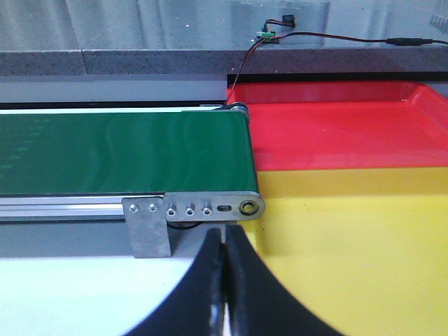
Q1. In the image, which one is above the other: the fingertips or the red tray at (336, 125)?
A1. the red tray at (336, 125)

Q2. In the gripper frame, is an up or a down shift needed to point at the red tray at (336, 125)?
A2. down

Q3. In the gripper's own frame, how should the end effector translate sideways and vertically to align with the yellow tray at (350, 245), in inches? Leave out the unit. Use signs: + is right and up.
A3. +4.5, -4.5

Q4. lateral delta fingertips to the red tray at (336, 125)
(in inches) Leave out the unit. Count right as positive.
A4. +6.4

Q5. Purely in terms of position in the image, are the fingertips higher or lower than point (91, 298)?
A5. higher

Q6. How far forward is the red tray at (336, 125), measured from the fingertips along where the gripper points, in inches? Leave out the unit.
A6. 15.8

